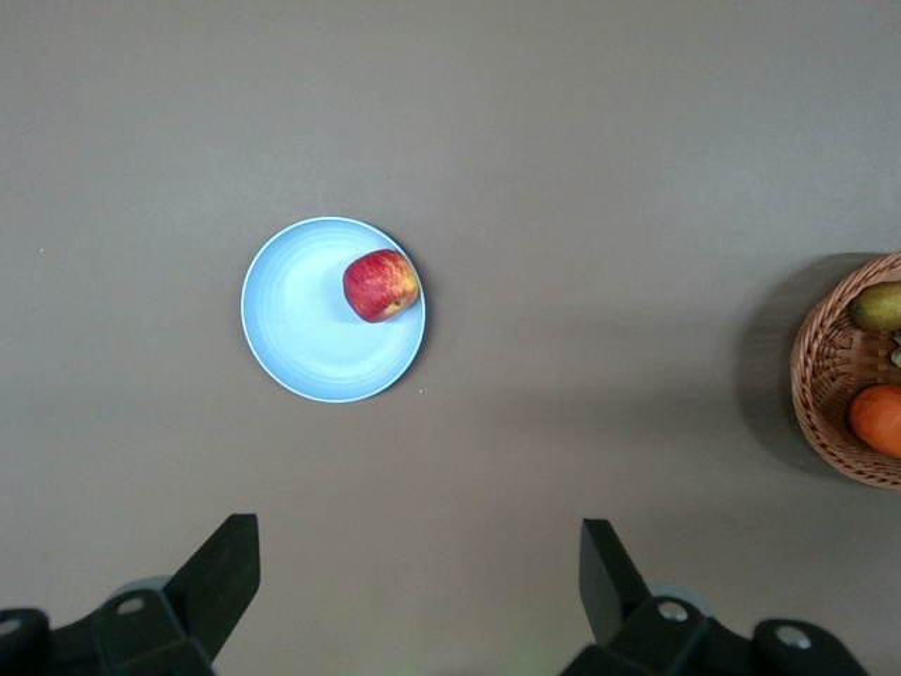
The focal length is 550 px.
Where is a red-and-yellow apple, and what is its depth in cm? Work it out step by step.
Position in the image: (382, 286)
Edges: (349, 304), (410, 266)
Apparent size = sqrt((410 - 349)^2 + (304 - 266)^2) = 72 px
True size ≈ 7.1 cm
Distance from the camera = focal length * true size / apparent size = 550 * 7.1 / 72 = 54.2 cm
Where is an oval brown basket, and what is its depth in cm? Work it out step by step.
Position in the image: (810, 382)
Edges: (844, 278), (844, 475)
Apparent size = 475 - 278 = 197 px
True size ≈ 20.2 cm
Distance from the camera = focal length * true size / apparent size = 550 * 20.2 / 197 = 56.4 cm
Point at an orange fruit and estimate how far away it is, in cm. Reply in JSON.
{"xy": [876, 417], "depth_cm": 52.7}
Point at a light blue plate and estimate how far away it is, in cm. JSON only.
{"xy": [303, 317], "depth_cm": 60.0}
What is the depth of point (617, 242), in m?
0.581
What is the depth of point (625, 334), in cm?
59.6
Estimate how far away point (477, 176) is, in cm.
57.4
